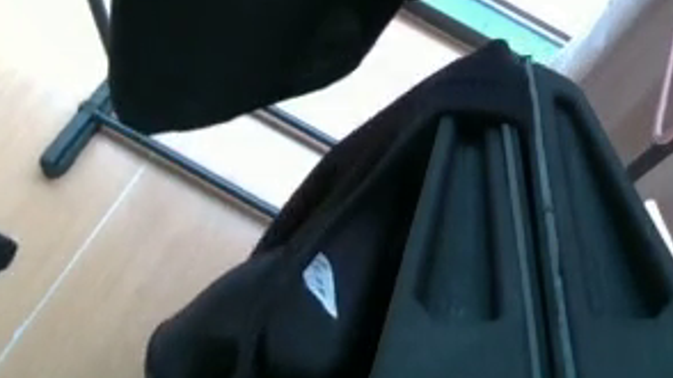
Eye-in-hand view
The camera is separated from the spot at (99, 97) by 4.5 feet.
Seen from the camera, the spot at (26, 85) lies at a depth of 4.6 feet.
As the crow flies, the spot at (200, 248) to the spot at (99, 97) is 1.1 feet.
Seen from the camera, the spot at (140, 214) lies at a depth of 4.4 feet.
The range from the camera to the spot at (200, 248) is 4.3 feet.
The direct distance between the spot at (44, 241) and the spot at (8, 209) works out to 0.3 feet.
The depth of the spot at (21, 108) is 4.5 feet.
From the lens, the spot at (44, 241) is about 4.3 feet away.
